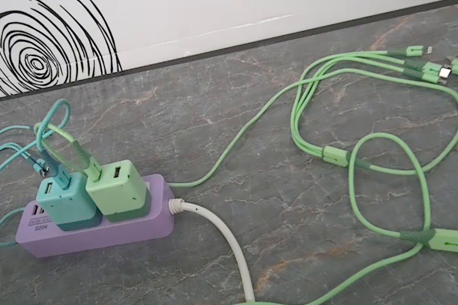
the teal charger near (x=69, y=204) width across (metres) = 0.04
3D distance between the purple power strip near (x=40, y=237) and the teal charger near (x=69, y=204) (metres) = 0.07
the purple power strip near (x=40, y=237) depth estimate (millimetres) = 344
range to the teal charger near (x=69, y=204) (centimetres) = 30
